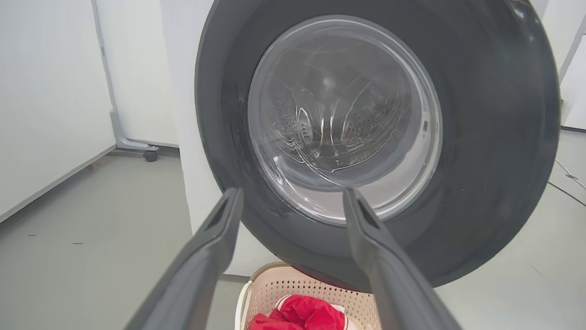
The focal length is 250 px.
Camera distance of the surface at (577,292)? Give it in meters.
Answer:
0.638
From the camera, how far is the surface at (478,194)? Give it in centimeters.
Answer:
23.2
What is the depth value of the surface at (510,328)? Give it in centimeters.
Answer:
54.6
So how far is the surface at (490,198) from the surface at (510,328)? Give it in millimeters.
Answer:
576
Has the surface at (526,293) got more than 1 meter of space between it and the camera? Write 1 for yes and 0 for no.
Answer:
0
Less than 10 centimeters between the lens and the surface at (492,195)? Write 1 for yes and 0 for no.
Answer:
0
